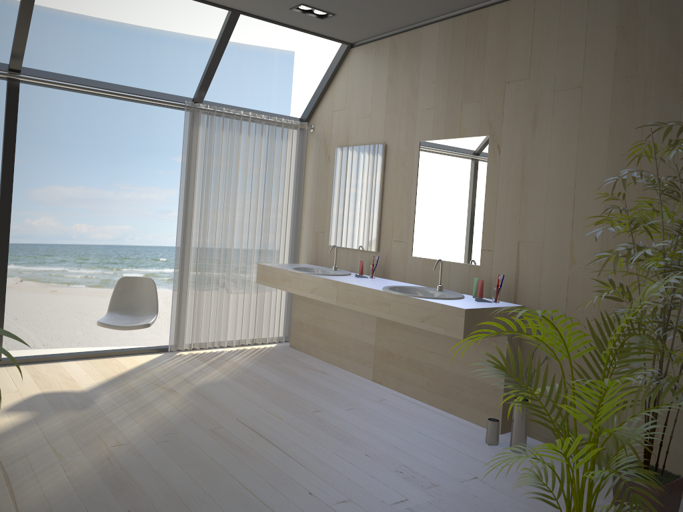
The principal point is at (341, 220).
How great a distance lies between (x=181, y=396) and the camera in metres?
3.85

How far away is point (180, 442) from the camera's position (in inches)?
122

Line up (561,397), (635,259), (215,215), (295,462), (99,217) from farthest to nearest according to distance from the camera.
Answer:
1. (99,217)
2. (215,215)
3. (561,397)
4. (295,462)
5. (635,259)

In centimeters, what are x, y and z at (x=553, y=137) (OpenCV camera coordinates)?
(127, -49, 352)

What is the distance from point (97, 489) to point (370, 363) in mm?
2382

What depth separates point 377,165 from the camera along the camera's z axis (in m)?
4.77

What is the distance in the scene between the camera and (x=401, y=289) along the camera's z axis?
4.09 m

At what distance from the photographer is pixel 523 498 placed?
2734mm

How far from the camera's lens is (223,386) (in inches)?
162

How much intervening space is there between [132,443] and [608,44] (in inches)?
131

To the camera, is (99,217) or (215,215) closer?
(215,215)

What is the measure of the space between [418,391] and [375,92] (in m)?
2.39

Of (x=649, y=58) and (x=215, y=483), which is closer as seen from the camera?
(x=215, y=483)

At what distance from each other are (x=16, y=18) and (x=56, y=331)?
23.4 feet

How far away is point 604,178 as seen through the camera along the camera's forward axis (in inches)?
128

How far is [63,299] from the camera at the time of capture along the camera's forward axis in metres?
13.9

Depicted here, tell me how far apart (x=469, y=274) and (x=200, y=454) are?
6.69 feet

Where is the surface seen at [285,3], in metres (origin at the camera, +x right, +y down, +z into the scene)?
(-0.40, -1.57, 4.27)

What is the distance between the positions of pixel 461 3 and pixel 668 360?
2.69 m

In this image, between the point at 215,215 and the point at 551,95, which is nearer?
the point at 551,95

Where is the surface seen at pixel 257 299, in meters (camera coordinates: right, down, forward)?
(-0.77, 0.72, 5.38)

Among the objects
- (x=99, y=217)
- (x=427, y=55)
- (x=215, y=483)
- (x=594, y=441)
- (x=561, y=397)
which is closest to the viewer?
(x=594, y=441)

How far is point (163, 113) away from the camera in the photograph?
14.7 meters
